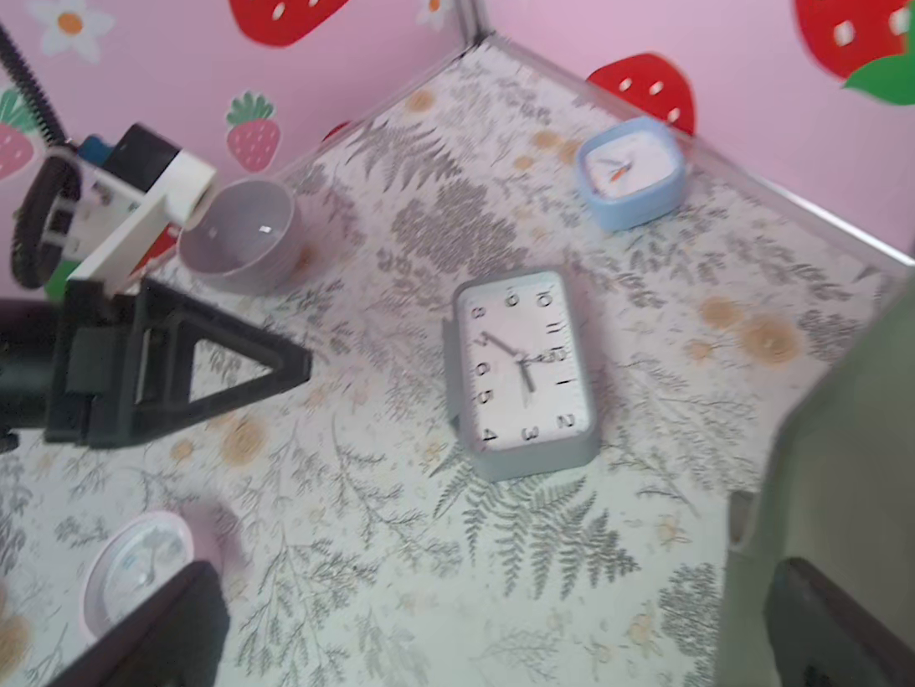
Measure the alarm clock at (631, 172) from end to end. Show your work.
True size ≈ 9.6 cm
Endpoints: (581, 193), (681, 153)
Apparent size = sqrt((681 - 581)^2 + (193 - 153)^2) = 108 px
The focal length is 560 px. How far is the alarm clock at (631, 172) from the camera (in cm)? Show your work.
Distance = focal length * true size / apparent size = 560 * 9.6 / 108 = 49.8 cm
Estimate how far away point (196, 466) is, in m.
0.467
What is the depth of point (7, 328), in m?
0.232
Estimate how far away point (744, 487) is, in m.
0.386
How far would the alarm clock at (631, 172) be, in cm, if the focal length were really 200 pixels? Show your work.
Distance = focal length * true size / apparent size = 200 * 9.6 / 108 = 17.8 cm
